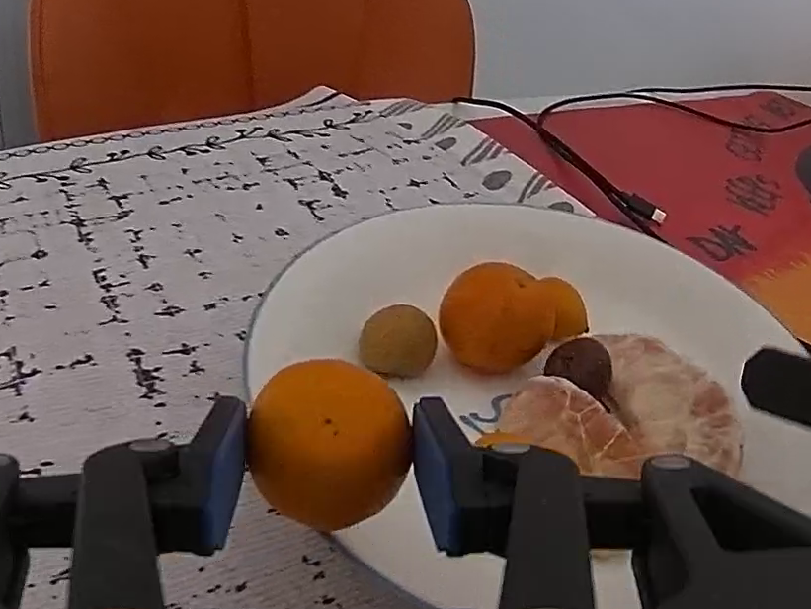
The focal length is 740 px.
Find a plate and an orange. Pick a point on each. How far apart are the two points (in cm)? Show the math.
Plate: pixel (639, 287), depth ≈ 29.2 cm
Orange: pixel (327, 425), depth ≈ 13.1 cm
Difference across the image ≈ 12.9 cm
Depth difference = 29.2 − 13.1 = 16.1 cm
Straight-line distance = √(difference across the image² + depth difference²) = √(12.9² + 16.1²) = 20.6 cm
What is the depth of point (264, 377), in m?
0.214
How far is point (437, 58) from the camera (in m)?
0.763
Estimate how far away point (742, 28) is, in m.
0.758
